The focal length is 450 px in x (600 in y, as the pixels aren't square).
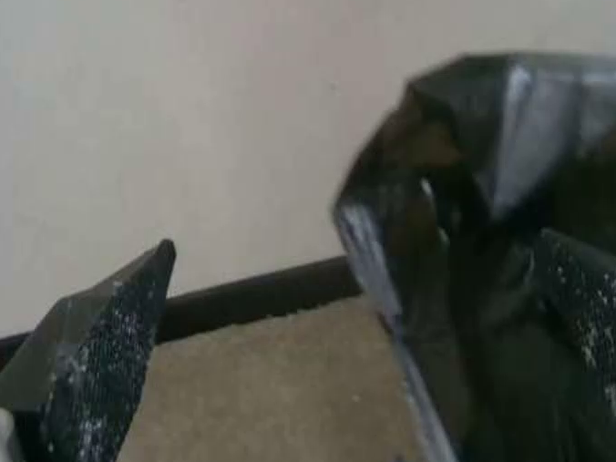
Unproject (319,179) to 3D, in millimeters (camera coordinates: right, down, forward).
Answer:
(14, -46, 522)

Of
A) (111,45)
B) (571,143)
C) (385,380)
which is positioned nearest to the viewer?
(571,143)

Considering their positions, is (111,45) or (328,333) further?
(328,333)

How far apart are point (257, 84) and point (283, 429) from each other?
0.285 meters

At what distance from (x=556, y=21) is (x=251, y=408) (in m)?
0.472

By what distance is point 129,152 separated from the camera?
0.467 m

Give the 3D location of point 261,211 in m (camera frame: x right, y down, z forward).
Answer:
(-0.054, -0.017, 0.534)

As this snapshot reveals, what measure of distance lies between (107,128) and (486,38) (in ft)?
1.320

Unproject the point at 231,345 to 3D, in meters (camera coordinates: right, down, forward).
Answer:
(-0.098, 0.111, 0.580)

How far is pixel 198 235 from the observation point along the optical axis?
536mm

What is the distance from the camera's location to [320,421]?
0.503 m

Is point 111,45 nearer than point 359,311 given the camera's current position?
Yes

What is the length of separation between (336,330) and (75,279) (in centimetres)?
32.2

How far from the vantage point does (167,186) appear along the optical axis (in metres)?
0.495

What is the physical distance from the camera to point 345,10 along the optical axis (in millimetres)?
430

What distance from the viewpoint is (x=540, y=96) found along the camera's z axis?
0.197 m

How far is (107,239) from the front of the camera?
1.699 ft

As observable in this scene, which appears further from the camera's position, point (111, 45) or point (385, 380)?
point (385, 380)

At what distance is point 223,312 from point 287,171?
17.8 centimetres

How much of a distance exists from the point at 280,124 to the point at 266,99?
0.027 metres

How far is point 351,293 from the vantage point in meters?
0.599

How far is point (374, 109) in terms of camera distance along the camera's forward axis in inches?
19.20

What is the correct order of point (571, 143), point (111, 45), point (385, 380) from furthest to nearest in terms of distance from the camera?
point (385, 380), point (111, 45), point (571, 143)
